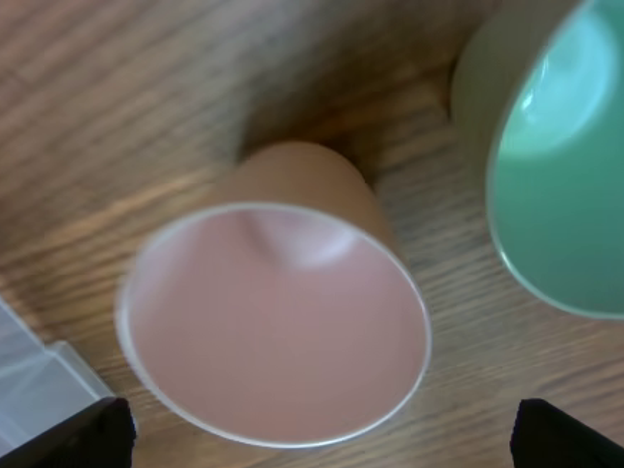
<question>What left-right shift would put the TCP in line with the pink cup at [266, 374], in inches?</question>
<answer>Best guess: 0.6 inches to the left.</answer>
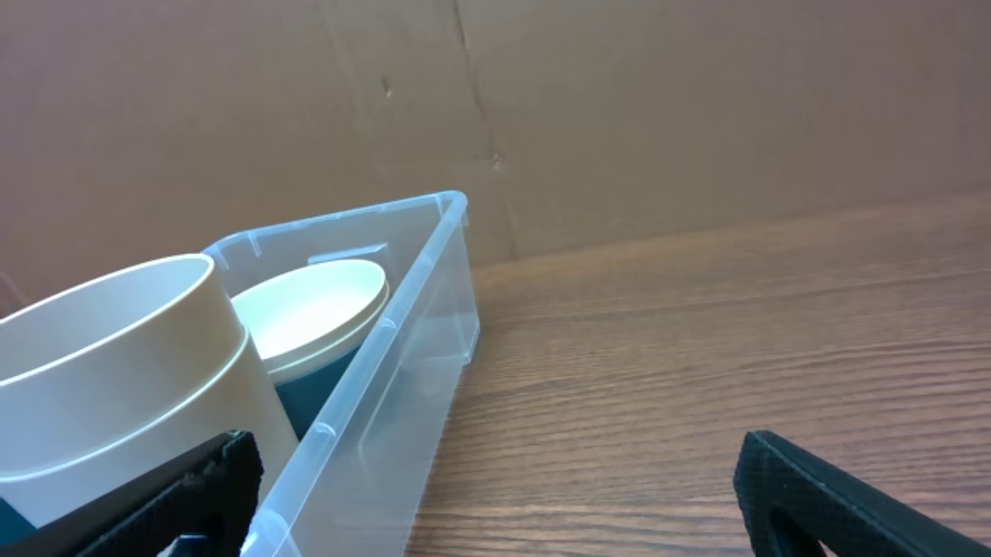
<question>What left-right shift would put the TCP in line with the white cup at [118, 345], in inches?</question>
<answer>Best guess: 4.6 inches to the left.</answer>
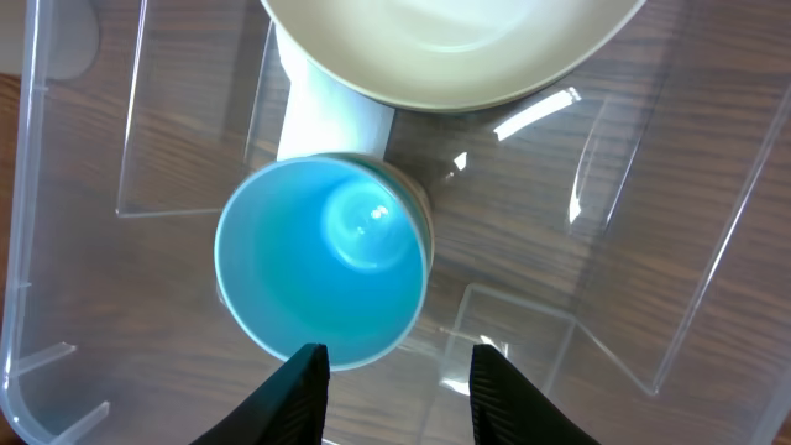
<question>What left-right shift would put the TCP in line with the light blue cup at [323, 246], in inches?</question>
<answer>Best guess: 1.4 inches to the left.</answer>
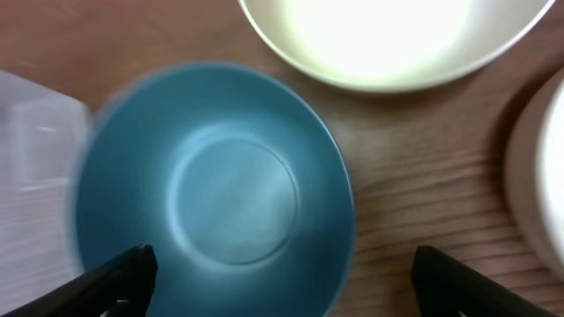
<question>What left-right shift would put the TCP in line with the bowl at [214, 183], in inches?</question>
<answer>Best guess: 2.0 inches to the left.</answer>
